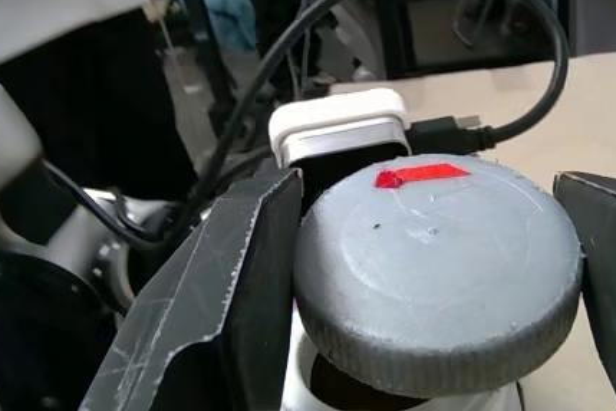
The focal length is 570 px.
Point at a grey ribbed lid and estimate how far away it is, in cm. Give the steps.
Location: (437, 286)
Endpoints: (295, 276), (580, 276)
Apparent size = 580 - 295 = 285 px
Physical size ≈ 4.2 cm
Depth = focal length × physical size / apparent size = 570 × 4.2 / 285 = 8.4 cm
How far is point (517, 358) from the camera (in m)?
0.074
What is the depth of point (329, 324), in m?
0.077
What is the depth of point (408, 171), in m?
0.105
